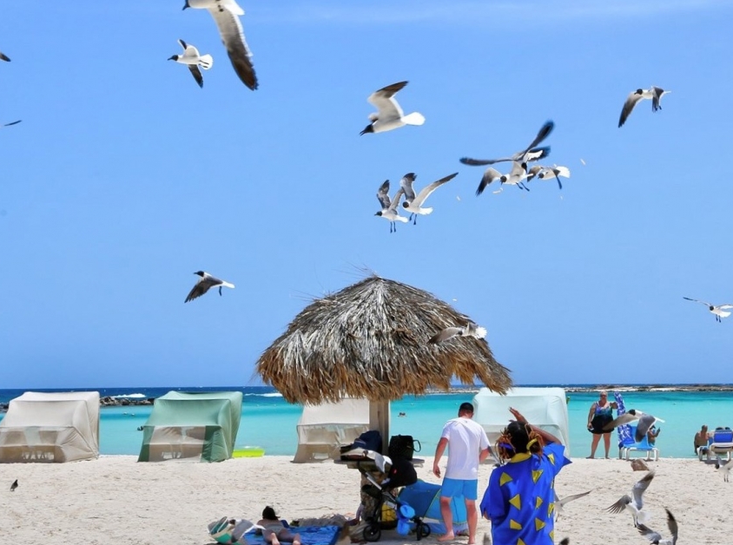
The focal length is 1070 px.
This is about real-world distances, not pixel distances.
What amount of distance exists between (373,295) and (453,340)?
41.7 inches

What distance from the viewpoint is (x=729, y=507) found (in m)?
13.1

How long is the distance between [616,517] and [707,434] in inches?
412

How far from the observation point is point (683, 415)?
5508 centimetres

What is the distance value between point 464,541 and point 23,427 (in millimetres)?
13435

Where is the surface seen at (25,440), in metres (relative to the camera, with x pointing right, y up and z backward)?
(-6.79, -3.35, -21.49)

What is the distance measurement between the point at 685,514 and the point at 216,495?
21.6ft

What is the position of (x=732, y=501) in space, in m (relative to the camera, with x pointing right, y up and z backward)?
(4.73, -2.96, -13.63)

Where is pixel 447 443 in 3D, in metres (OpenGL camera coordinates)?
(0.80, -1.69, -10.47)

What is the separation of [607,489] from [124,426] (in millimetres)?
38942

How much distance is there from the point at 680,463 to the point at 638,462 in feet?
5.49

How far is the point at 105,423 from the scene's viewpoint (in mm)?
54541

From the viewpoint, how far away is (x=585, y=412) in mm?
64649

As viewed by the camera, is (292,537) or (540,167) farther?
(540,167)

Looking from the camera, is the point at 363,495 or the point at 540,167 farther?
the point at 540,167

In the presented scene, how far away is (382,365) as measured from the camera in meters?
11.0

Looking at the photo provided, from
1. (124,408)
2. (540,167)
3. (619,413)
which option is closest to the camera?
(540,167)

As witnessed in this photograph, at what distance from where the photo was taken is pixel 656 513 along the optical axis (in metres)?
12.7

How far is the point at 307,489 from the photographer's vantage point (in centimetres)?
1580

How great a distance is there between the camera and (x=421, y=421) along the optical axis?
52422 mm

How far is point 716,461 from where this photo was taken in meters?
14.2

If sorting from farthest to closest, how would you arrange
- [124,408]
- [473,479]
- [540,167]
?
1. [124,408]
2. [540,167]
3. [473,479]

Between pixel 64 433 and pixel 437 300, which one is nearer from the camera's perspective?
pixel 437 300
